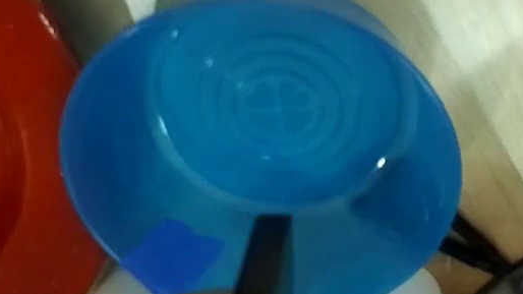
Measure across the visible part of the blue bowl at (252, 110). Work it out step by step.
True span ≈ 11.5 cm
Edge pixels: (125, 268), (397, 51)
Apparent span = √((397 − 125)² + (268 − 51)²) = 348 px
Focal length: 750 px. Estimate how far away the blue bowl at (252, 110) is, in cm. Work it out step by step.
Distance = focal length × true span ÷ apparent span = 750 × 11.5 ÷ 348 = 24.8 cm
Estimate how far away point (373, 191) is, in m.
0.277
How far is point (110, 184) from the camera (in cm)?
24.7
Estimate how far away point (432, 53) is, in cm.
25.1
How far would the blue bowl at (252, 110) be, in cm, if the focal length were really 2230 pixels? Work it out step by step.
Distance = focal length × true span ÷ apparent span = 2230 × 11.5 ÷ 348 = 73.7 cm
